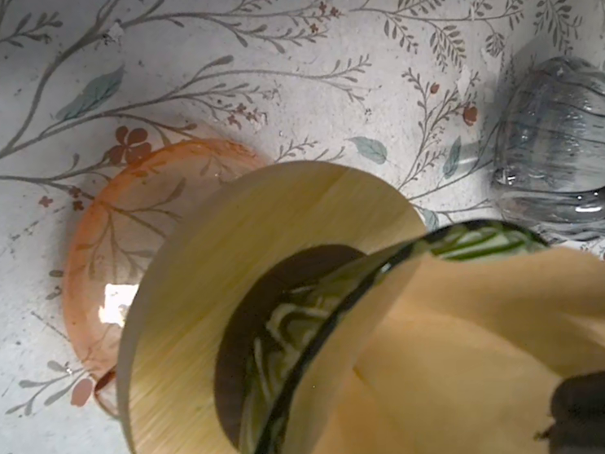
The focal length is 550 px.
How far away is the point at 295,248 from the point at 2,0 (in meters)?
0.13

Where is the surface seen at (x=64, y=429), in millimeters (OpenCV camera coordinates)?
(-91, 73, 229)

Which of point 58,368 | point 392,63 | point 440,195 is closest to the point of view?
point 58,368

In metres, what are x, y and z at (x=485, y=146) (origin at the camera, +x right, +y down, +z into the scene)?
(0.112, -0.046, 0.320)

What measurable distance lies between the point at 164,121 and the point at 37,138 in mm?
44

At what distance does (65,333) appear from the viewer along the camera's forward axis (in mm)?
221

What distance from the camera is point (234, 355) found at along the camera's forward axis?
14.2 centimetres

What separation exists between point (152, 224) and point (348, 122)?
103mm

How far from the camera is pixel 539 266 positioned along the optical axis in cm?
11.7

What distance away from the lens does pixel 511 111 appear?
0.30 metres

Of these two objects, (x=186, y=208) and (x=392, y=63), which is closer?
(x=186, y=208)

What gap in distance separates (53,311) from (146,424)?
10.1 centimetres

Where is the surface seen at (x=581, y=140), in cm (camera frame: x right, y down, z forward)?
(14.7, -4.2, 27.2)

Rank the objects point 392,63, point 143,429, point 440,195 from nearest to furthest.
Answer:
point 143,429 → point 392,63 → point 440,195

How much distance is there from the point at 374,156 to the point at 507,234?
0.569ft

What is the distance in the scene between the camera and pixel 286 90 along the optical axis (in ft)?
0.80

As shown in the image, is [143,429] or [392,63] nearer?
[143,429]

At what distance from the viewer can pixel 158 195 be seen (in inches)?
8.71

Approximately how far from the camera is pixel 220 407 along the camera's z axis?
0.14 metres

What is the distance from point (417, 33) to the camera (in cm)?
27.4

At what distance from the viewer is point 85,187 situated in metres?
0.21

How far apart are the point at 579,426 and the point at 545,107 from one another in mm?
217
